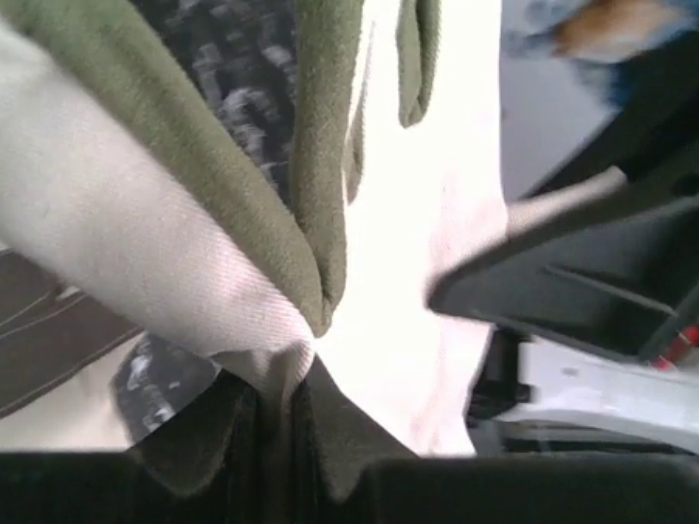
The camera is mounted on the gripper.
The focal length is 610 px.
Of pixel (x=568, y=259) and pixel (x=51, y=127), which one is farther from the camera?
pixel (x=568, y=259)
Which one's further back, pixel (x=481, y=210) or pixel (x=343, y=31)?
pixel (x=481, y=210)
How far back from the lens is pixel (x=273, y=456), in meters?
0.111
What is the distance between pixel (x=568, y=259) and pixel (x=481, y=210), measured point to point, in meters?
0.035
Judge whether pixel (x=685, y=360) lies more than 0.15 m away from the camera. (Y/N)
Y
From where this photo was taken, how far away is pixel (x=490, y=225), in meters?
0.196
